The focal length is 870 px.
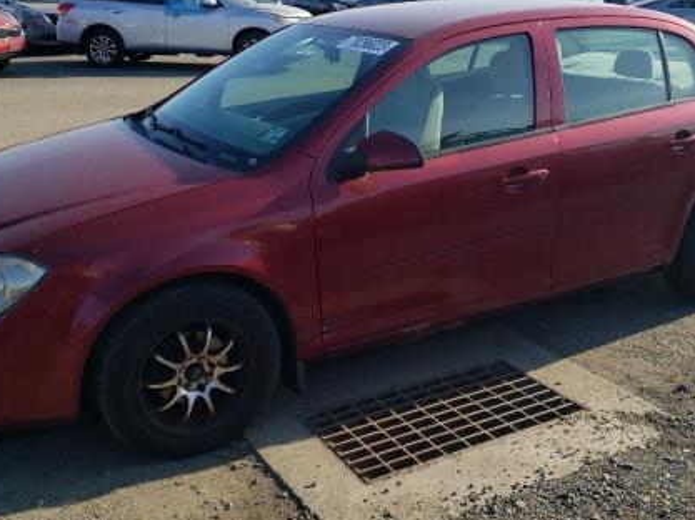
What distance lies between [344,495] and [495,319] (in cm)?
183

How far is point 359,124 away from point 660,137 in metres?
1.70

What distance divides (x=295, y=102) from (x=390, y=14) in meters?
0.78

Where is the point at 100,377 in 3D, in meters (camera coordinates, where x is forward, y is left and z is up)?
(3.10, 0.88, -0.42)

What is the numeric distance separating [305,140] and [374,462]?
128 centimetres

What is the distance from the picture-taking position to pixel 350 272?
3.51 metres

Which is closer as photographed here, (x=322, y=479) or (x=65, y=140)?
(x=322, y=479)

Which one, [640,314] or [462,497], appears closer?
[462,497]

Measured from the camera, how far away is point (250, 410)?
3.44 m

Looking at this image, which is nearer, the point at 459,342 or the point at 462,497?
the point at 462,497

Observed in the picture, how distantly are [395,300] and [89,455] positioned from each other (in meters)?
1.37

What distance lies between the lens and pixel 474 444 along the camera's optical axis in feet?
11.5

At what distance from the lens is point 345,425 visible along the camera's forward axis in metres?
3.65

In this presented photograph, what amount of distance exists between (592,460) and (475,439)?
0.45 metres

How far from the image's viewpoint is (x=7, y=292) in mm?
2968

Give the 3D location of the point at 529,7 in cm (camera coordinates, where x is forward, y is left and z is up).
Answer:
(419, -89, 123)

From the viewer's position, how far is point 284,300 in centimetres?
339

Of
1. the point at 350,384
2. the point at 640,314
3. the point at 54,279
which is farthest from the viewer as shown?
the point at 640,314

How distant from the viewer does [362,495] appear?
314 centimetres

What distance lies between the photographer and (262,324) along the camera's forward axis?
10.9ft

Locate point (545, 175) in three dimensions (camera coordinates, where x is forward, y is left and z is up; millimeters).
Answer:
(3912, -893, 381)

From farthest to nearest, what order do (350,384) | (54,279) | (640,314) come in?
(640,314) → (350,384) → (54,279)

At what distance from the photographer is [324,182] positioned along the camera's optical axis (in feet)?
11.1
